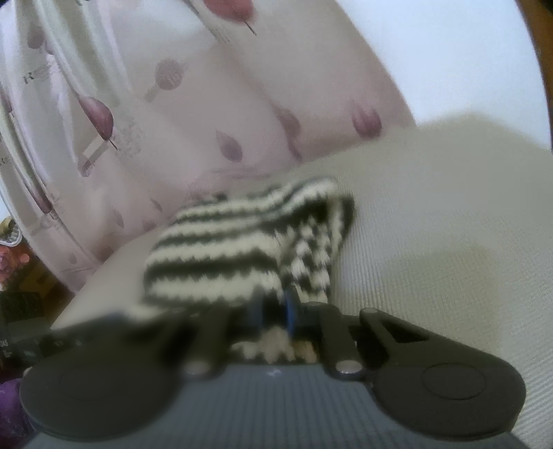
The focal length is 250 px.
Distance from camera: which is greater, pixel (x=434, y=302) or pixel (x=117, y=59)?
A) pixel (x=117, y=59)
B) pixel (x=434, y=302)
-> A) pixel (x=117, y=59)
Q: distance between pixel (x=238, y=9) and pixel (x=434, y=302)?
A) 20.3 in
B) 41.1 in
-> A) 20.3 in
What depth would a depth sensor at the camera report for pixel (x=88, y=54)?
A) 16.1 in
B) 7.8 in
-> A) 16.1 in
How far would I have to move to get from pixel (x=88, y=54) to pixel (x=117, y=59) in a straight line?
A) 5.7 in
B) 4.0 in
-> B) 4.0 in
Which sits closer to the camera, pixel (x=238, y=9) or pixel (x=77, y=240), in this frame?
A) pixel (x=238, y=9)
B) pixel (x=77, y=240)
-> A) pixel (x=238, y=9)
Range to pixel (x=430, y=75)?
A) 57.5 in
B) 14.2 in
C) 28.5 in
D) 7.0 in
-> B) 14.2 in
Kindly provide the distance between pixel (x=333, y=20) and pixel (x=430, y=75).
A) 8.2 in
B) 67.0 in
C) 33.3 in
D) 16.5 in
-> A) 8.2 in
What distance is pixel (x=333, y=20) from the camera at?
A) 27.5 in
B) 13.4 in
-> B) 13.4 in
